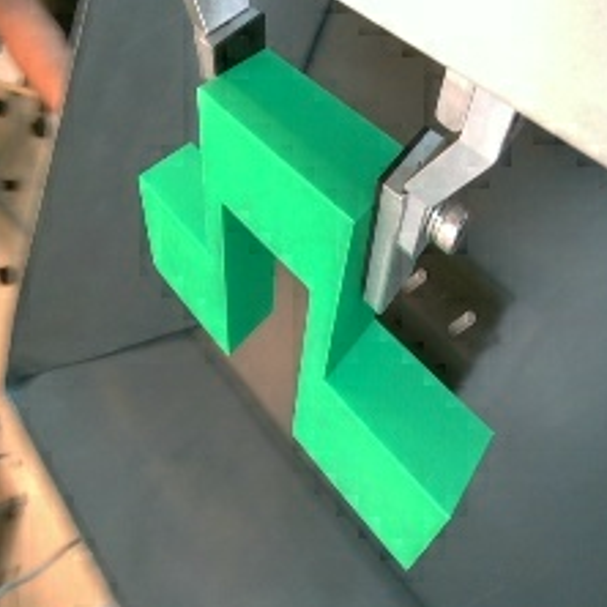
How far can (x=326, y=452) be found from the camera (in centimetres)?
16.3

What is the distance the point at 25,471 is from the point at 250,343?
2.752m

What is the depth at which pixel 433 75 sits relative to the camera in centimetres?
39.2

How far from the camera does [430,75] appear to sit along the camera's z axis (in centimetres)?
39.3

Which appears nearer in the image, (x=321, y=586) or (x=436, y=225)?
(x=436, y=225)

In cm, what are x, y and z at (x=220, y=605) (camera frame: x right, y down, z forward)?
(-8.2, 22.3, 41.5)

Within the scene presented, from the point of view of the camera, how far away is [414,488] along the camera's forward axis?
13.4 centimetres

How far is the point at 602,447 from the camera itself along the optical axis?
0.347 metres

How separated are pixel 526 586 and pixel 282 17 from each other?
0.458m

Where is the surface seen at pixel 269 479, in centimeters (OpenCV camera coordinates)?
(-3.8, 14.5, 46.7)

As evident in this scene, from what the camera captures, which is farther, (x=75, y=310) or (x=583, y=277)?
(x=75, y=310)

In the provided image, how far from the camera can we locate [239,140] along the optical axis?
12.6cm

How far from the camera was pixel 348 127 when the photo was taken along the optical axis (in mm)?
128

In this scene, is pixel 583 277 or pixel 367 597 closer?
pixel 583 277

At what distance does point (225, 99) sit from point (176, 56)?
34.3cm

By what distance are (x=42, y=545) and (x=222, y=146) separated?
10.024 feet

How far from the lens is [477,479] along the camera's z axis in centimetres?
39.2

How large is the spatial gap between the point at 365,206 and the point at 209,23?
0.068m

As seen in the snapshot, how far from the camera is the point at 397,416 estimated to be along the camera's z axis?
0.474ft

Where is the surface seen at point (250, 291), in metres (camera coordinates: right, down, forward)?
(-0.023, -0.004, 0.186)

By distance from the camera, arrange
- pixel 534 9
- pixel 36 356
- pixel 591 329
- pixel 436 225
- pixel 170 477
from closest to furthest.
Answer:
pixel 534 9
pixel 436 225
pixel 591 329
pixel 170 477
pixel 36 356

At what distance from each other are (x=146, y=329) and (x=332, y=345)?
430 millimetres

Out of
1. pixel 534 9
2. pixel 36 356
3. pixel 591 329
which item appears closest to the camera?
pixel 534 9
